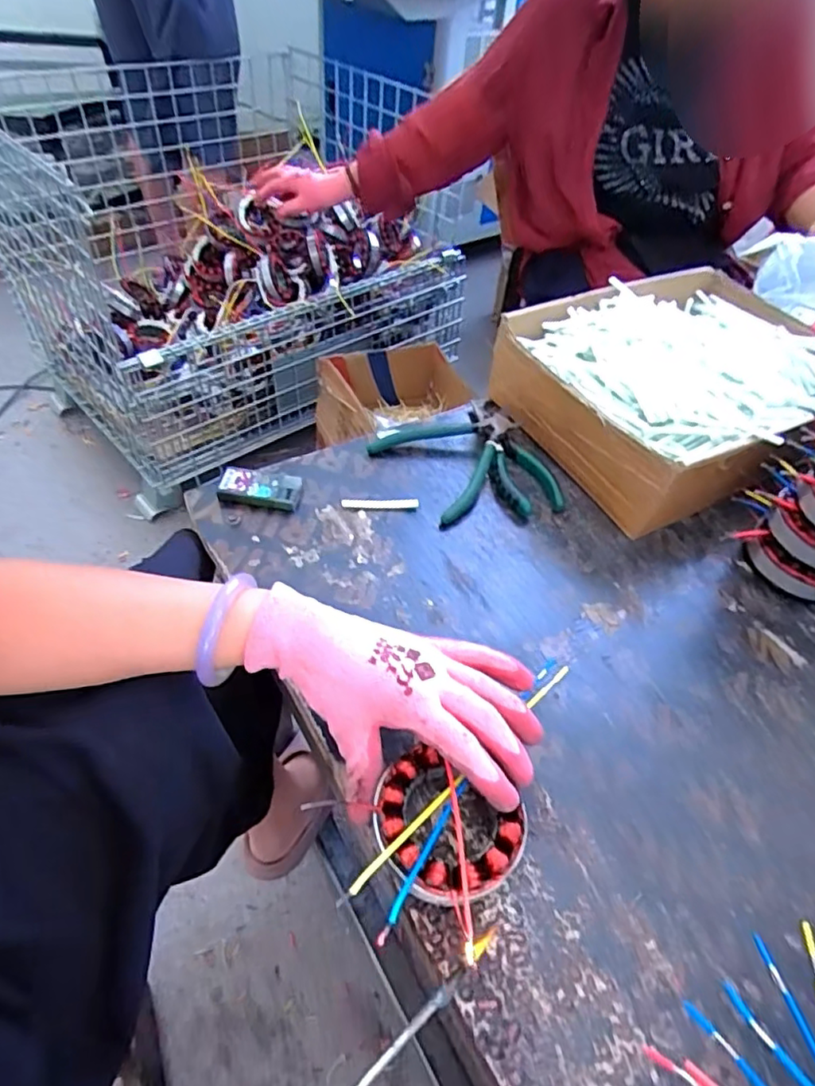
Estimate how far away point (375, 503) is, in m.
0.55
